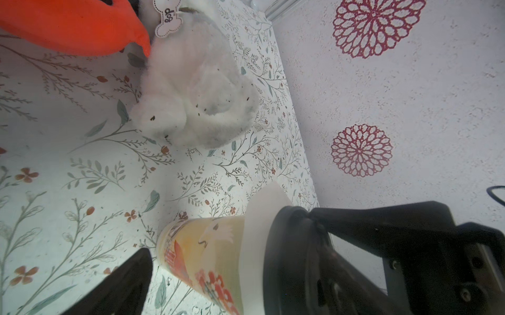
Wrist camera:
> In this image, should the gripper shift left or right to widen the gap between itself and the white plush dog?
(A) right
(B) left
A
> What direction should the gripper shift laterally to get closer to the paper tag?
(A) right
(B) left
B
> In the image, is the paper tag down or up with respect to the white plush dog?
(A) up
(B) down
A
